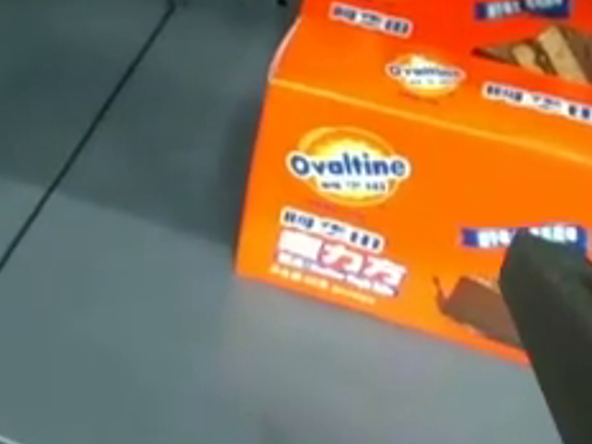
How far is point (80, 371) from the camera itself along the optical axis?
300 millimetres

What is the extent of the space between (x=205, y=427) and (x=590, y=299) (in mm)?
205

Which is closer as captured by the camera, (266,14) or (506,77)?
(506,77)

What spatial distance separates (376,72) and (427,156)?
3.2cm

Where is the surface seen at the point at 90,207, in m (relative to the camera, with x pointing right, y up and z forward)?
(-0.088, 0.006, 0.355)

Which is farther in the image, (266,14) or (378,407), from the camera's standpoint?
(266,14)

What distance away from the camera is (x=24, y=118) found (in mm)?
386

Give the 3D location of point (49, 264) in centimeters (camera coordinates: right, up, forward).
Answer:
(-9.9, -1.7, 33.1)

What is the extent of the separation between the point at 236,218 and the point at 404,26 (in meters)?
0.12

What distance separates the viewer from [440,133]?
276 millimetres

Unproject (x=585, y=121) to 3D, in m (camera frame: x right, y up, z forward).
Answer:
(0.087, 0.030, 0.282)

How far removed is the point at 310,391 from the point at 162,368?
5.5 cm

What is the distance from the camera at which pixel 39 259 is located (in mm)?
332

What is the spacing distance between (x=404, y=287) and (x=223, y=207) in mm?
87

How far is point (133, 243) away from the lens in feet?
1.13

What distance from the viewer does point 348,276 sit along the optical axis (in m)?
0.33

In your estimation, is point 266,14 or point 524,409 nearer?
point 524,409

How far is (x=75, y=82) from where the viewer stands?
1.344 feet

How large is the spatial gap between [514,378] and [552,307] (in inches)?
9.01

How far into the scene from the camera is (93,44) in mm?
431

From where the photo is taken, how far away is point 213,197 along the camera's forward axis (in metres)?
0.37
